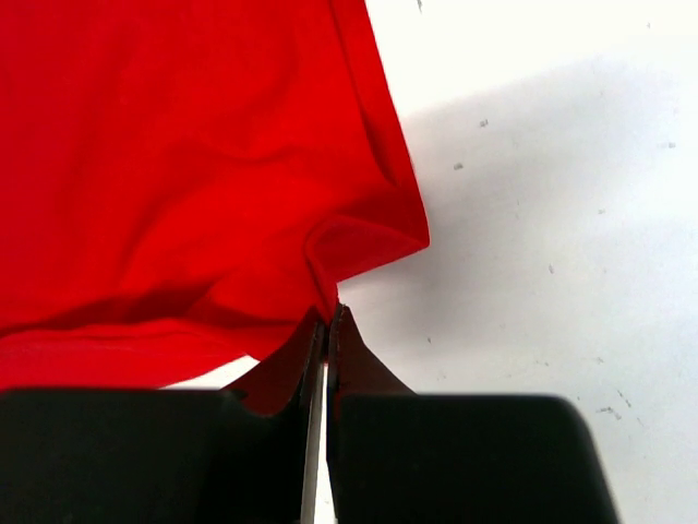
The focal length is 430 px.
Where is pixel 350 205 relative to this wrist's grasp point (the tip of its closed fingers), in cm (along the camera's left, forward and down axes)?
(-0.7, 6.3, -4.8)

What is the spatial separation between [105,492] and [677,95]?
239 millimetres

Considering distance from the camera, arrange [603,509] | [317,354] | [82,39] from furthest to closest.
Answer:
1. [82,39]
2. [317,354]
3. [603,509]

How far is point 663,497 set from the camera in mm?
280

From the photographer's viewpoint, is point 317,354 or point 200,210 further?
point 200,210

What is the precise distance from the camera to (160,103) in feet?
0.663

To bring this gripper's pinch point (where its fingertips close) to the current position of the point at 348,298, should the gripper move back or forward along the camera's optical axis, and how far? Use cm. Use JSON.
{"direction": "forward", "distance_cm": 8.7}

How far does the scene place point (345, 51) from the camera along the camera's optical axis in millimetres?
188

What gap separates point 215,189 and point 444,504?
0.686 feet

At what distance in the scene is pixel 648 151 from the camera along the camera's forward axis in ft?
0.632

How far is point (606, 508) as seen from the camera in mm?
29

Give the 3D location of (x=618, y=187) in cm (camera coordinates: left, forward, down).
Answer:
(-12.8, 20.0, -3.9)

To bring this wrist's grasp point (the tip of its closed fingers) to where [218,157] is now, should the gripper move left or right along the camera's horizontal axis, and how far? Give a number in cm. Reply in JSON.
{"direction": "left", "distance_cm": 5.8}

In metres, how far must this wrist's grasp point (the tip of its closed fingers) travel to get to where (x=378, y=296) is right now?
0.088

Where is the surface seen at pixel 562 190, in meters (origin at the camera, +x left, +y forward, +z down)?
(-0.102, 0.203, -0.037)

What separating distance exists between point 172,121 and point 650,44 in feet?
0.701

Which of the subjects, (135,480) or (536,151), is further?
(536,151)

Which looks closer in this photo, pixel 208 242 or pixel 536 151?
pixel 536 151

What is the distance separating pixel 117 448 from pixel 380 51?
19.1 cm

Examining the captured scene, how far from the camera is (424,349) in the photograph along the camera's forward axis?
0.809 feet

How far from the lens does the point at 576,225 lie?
0.210 m

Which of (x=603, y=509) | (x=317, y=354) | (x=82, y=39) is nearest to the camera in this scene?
(x=603, y=509)

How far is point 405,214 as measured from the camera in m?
0.210

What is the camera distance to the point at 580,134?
0.631 feet

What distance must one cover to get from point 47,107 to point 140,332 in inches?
4.90

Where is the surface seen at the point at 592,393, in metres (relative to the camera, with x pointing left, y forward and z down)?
(-0.144, 0.250, 0.074)
